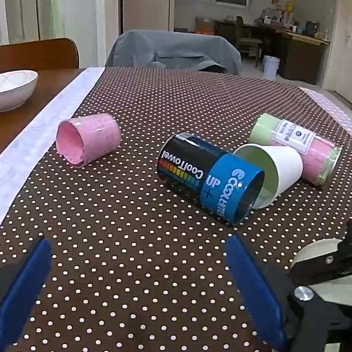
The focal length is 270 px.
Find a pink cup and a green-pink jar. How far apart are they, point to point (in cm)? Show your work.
Pink cup: pixel (87, 139), depth ≈ 33.2 cm
Green-pink jar: pixel (295, 146), depth ≈ 31.8 cm
Offset across the image ≈ 27.6 cm
Depth offset = 33.2 - 31.8 = 1.4 cm
Straight-line distance = √(offset across the image² + depth offset²) = √(27.6² + 1.4²) = 27.6 cm
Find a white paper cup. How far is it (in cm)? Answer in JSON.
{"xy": [271, 172], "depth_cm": 26.7}
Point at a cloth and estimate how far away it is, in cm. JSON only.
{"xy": [135, 246], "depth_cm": 25.3}
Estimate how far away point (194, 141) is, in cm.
29.3
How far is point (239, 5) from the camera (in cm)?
403.1
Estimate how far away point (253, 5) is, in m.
3.968
